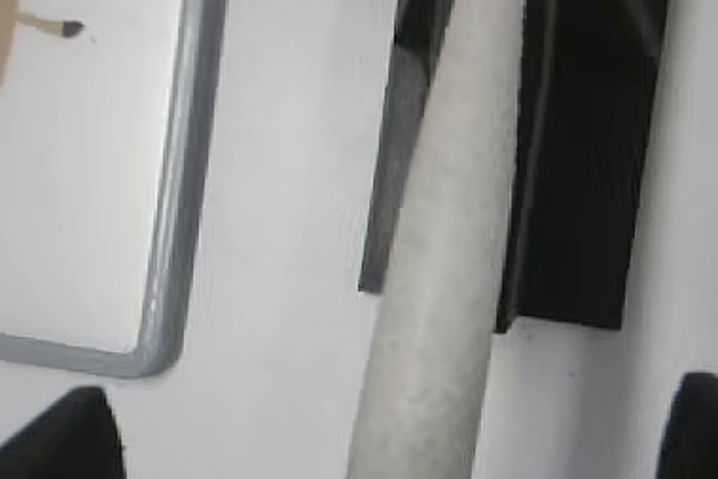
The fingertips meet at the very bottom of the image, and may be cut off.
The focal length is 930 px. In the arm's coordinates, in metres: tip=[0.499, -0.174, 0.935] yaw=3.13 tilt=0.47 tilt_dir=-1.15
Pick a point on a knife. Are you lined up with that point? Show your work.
Knife: pixel (429, 356)
Where the gripper would land: (409, 442)
Offset right in the picture ≈ 0.003 m
Offset up in the picture ≈ 0.012 m
Picture right, in the arm's axes = (cos(yaw), sin(yaw)) = (cos(3.13), sin(3.13)) = (-1.000, 0.012)
Picture up, in the arm's axes = (-sin(yaw), cos(yaw)) = (-0.012, -1.000)
Move = offset right · picture right + offset up · picture up = 0.003 · (-1.000, 0.012) + 0.012 · (-0.012, -1.000) = (-0.003, -0.012) m
Goal = tip + move = (0.499, -0.174) + (-0.003, -0.012) = (0.496, -0.186) m
Distance to move = √((-0.003)² + (-0.012)²) = 0.012 m
Lined up (within 0.02 m)? 0.012 < 0.02, so yes
